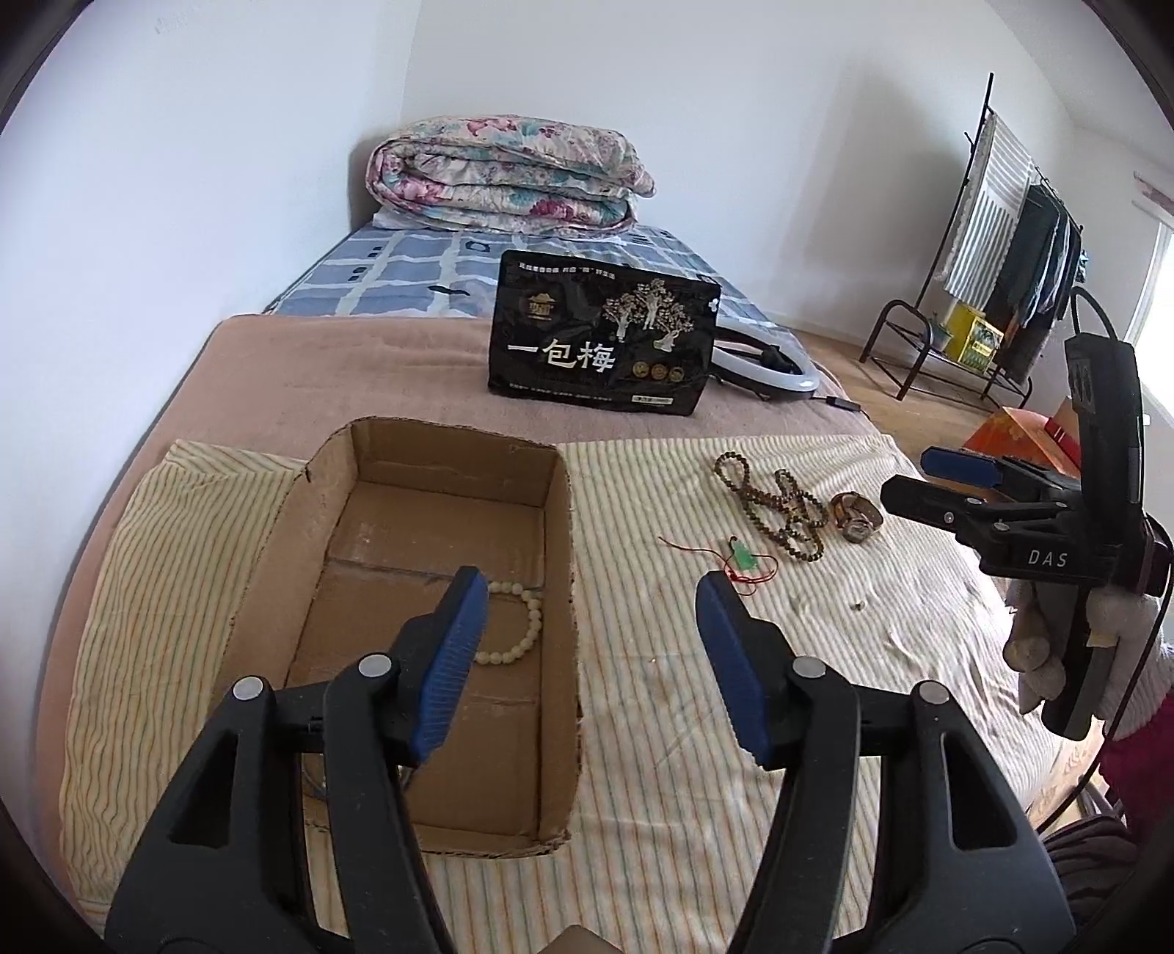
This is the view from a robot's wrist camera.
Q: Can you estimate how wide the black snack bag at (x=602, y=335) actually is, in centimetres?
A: It's about 15.0 centimetres across.
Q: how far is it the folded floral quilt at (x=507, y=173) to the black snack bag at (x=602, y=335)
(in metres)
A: Just about 0.797 metres.
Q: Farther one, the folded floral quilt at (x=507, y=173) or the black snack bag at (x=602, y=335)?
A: The folded floral quilt, I'd say.
